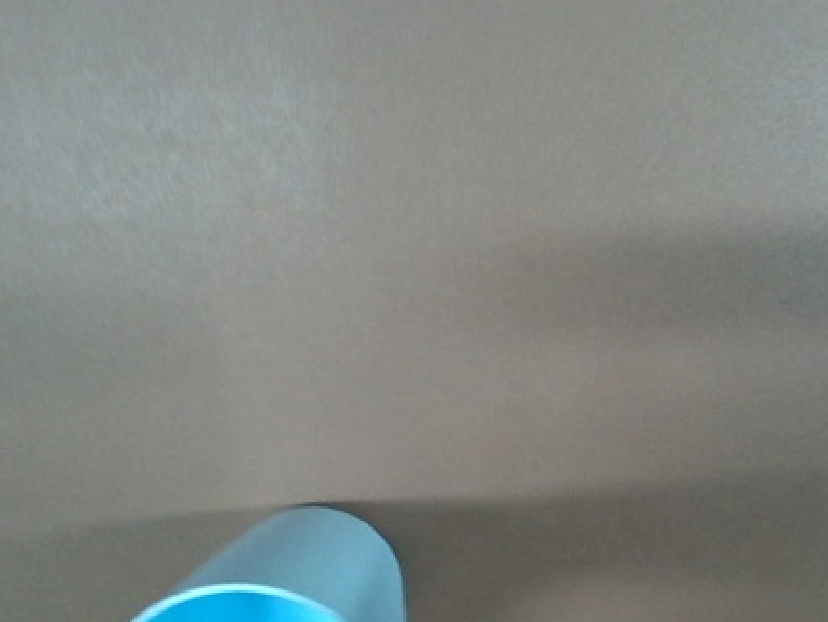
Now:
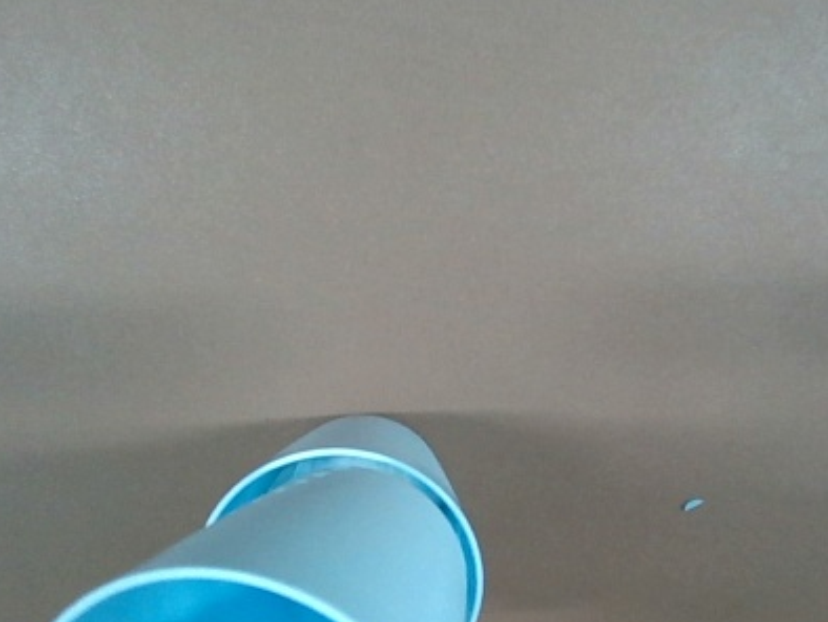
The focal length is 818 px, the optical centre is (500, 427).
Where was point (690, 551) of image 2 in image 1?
out of view
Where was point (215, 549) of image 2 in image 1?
moved
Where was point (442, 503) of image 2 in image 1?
out of view
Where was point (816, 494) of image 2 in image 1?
out of view
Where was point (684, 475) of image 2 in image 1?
out of view
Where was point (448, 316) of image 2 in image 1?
out of view
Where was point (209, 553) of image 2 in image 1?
moved
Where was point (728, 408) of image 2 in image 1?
out of view
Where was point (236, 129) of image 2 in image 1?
out of view
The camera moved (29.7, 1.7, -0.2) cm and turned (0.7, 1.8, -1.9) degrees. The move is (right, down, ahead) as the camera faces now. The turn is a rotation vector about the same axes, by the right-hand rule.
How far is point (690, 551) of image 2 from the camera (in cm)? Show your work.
In image 1: out of view, so can't triangulate
Estimated depth ≈ 30.9 cm
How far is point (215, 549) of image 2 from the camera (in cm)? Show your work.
In image 1: it moved, so can't triangulate
Estimated depth ≈ 13.6 cm
